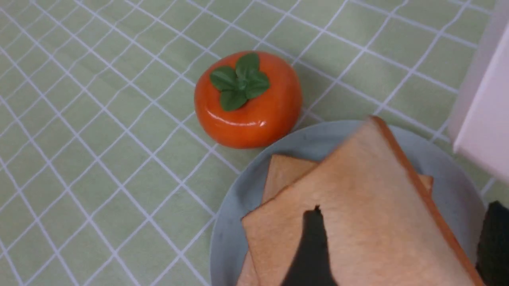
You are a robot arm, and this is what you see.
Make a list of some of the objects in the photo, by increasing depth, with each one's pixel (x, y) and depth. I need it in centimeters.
1. white plastic box: [478, 126], 19.1 cm
2. gray plate: [456, 197], 23.6 cm
3. orange persimmon: [249, 99], 27.1 cm

